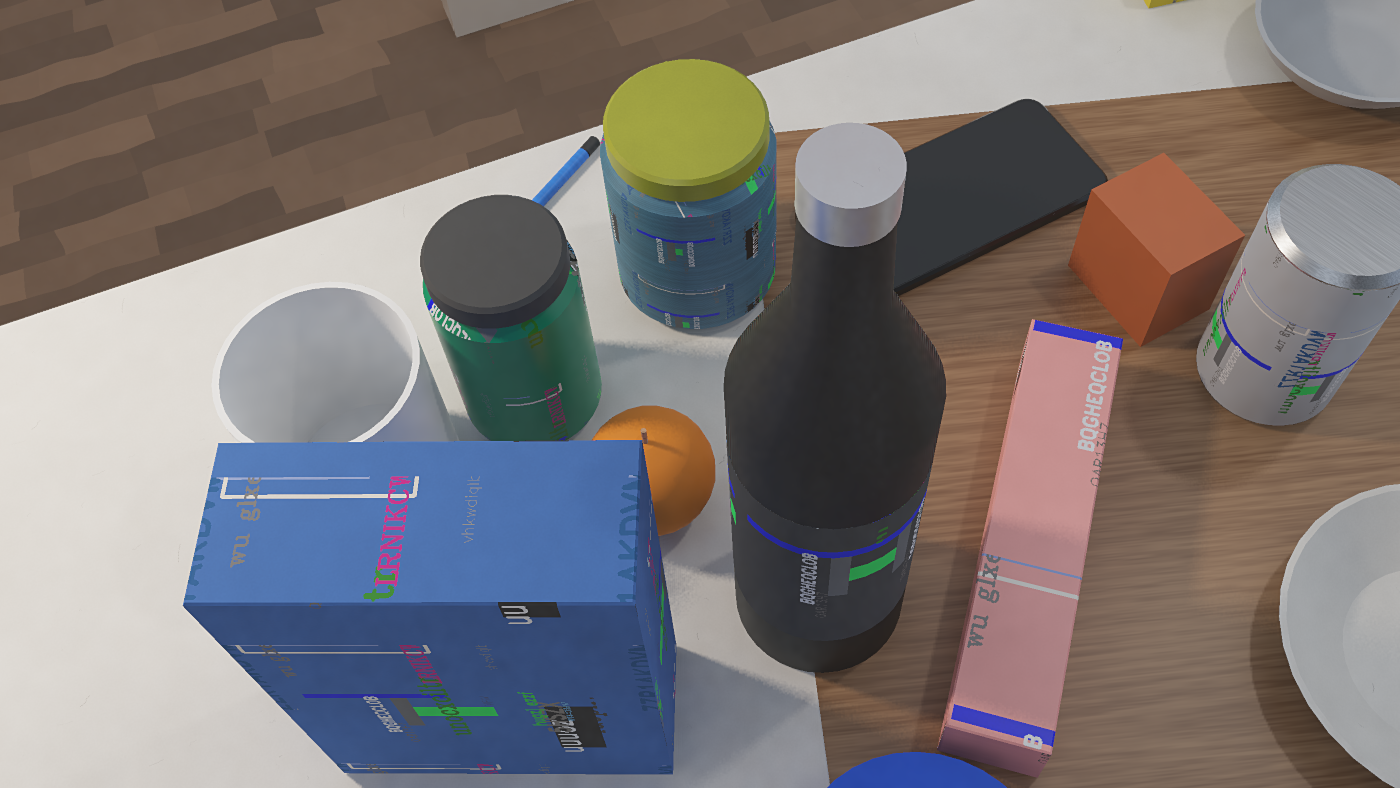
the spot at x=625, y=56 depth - 81.2 inches
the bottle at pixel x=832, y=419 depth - 17.3 inches
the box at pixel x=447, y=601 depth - 17.0 inches
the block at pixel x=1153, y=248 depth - 25.5 inches
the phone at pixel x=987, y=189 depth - 29.1 inches
